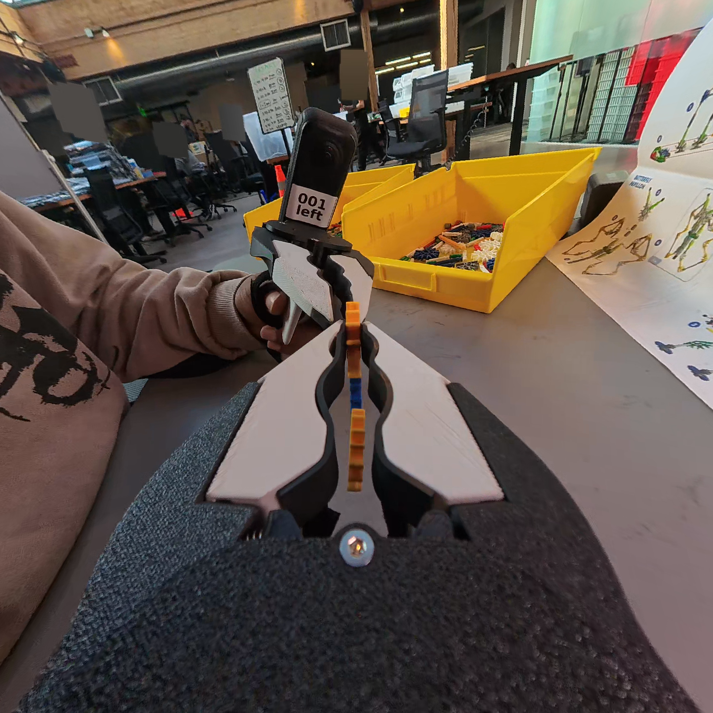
Operator: Hey, which is nearer the camera, the grey desk seen at <579, 385> or the orange-and-blue snowflake-connector assembly seen at <355, 424>?
(A) the grey desk (B) the orange-and-blue snowflake-connector assembly
Robot: (B) the orange-and-blue snowflake-connector assembly
Operator: depth from camera for the surface at <9, 341>
(A) 488 mm (B) 237 mm (C) 1005 mm
Robot: (B) 237 mm
Operator: Does the surface at <624, 49> lie beyond 2300 mm of the camera?
(A) Yes (B) No
Robot: (A) Yes
Operator: Roughly how much farther back than the surface at <399, 485> is the surface at <622, 166>?
(A) 1526 mm (B) 411 mm (C) 2943 mm (D) 792 mm
Robot: (C) 2943 mm
Operator: Does the surface at <166, 167> lie farther from the camera than the surface at <524, 622>?
(A) No (B) Yes
Robot: (B) Yes
Operator: What's the length of the vector from the orange-and-blue snowflake-connector assembly seen at <355, 424> to the grey desk seen at <579, 385>?
(A) 198 mm (B) 365 mm
Robot: (A) 198 mm
Operator: dist the surface at <482, 292> to the surface at <9, 341>?
(A) 407 mm (B) 280 mm (C) 193 mm (D) 133 mm
Robot: (A) 407 mm
